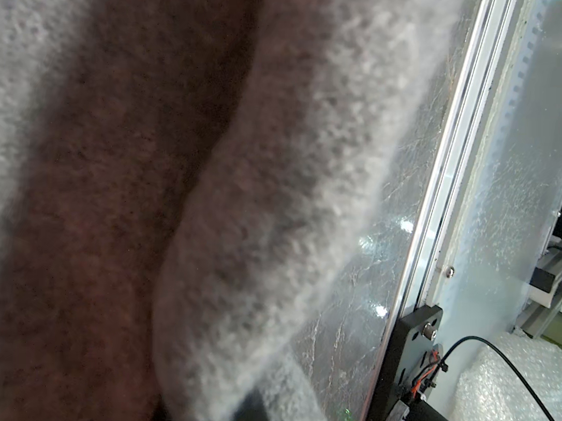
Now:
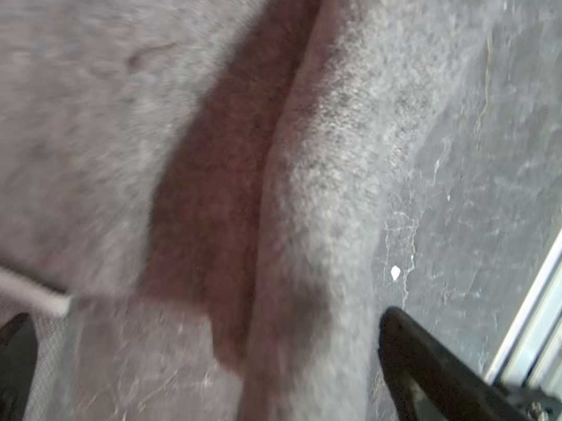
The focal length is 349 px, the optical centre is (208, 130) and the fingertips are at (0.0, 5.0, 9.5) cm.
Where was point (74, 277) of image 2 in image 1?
out of view
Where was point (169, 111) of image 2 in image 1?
out of view
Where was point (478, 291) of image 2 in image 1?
[379, 257]
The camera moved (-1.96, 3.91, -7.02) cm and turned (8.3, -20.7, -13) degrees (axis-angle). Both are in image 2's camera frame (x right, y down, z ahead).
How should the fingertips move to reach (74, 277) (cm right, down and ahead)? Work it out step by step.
In image 1: out of view, so can't triangulate
Depth ≈ 16.8 cm
Right of the camera ≈ -6.5 cm
Down from the camera ≈ 6.6 cm
From the fingertips = (right, down, depth) - fingertips = (-6.5, 6.6, 16.8) - (0.0, 5.0, 9.5) = (-6.5, 1.6, 7.3) cm
Between the fingers? no
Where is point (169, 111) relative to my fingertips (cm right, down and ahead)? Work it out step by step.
In image 1: out of view, so can't triangulate
Depth ≈ 15.9 cm
Right of the camera = (x - centre x) × depth / focal length = (169 - 208) × 15.9 / 349 = -1.8 cm
Down from the camera = (y - centre y) × depth / focal length = (111 - 130) × 15.9 / 349 = -0.9 cm
From the fingertips = (right, down, depth) - fingertips = (-1.8, -0.9, 15.9) - (0.0, 5.0, 9.5) = (-1.8, -5.9, 6.4) cm
Between the fingers? no
